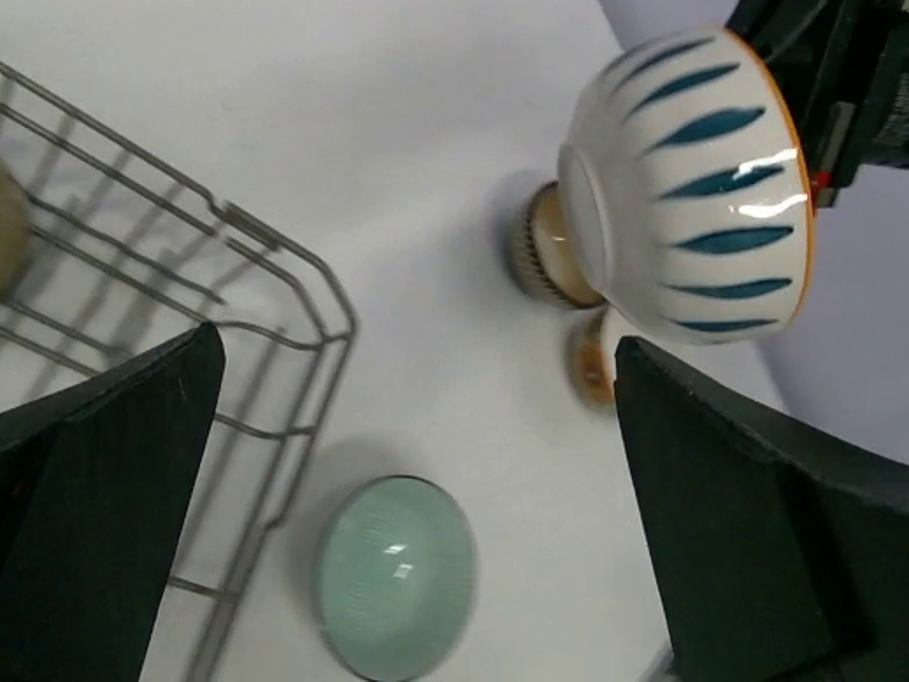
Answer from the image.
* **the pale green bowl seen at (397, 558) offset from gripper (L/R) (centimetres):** left 2.4
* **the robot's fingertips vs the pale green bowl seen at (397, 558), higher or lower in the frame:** higher
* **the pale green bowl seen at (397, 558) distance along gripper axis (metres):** 0.054
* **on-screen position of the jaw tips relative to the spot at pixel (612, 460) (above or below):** above
